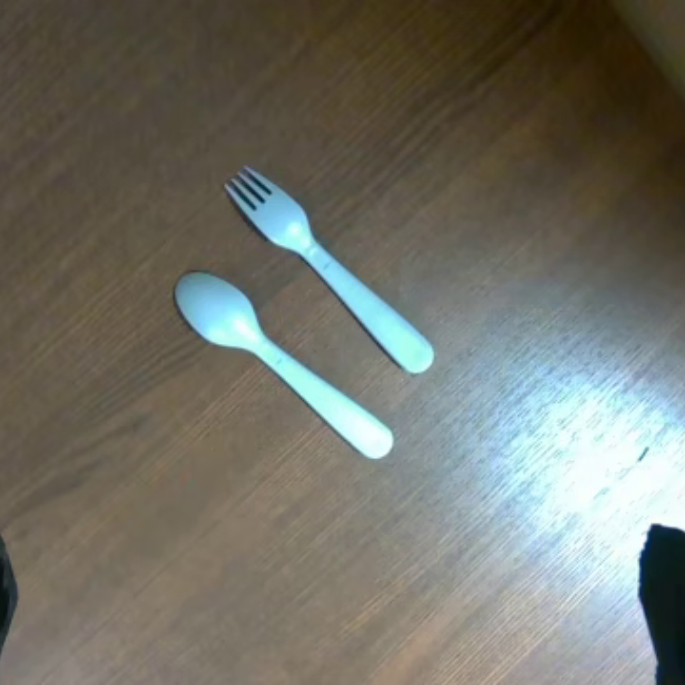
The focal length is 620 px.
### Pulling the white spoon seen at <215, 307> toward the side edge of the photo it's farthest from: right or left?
Right

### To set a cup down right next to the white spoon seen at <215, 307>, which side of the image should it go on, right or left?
Left

